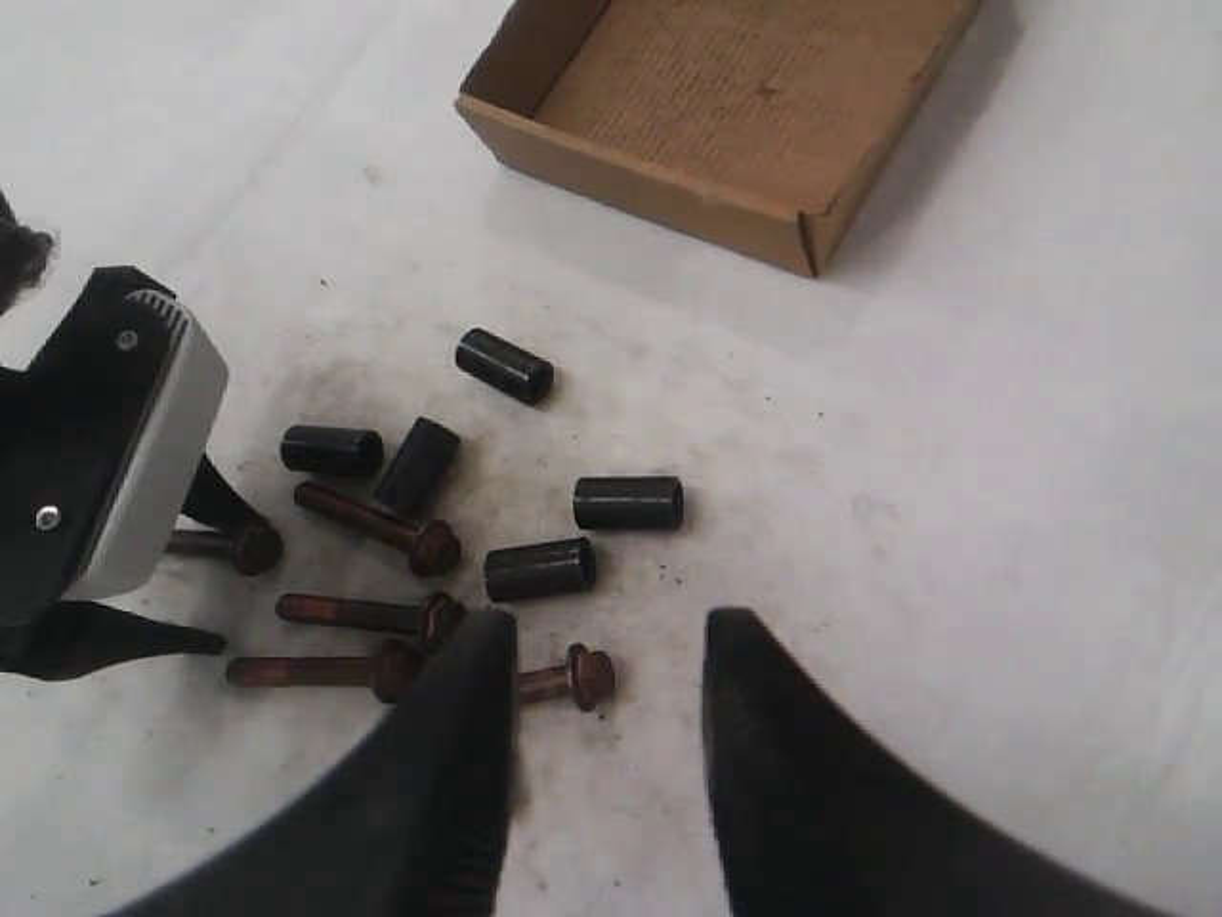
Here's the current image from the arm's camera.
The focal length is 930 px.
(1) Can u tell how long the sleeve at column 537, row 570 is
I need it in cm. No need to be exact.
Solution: around 4 cm
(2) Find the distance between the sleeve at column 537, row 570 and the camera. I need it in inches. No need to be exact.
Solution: Estimated at 12 in.
